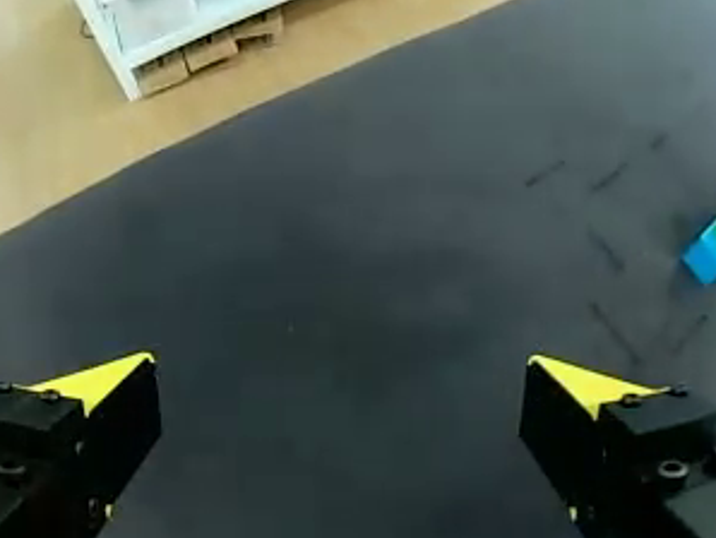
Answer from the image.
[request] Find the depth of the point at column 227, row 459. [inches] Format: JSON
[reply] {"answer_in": 11.4}
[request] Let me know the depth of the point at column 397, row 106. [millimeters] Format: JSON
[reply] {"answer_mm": 399}
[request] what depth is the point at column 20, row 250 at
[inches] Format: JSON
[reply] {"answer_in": 14.3}
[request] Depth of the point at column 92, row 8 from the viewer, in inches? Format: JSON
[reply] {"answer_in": 44.5}
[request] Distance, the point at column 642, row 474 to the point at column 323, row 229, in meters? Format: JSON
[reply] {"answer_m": 0.303}
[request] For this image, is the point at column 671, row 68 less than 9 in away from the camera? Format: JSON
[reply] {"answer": false}
